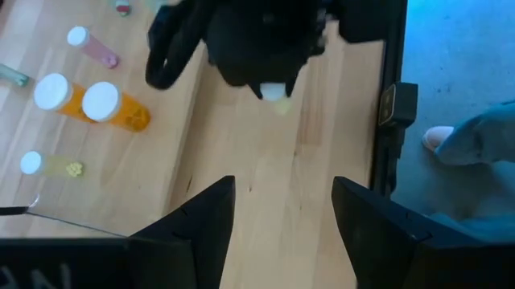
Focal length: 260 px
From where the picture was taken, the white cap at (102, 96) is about 288 mm away.
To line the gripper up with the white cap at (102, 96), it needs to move 186 mm left.
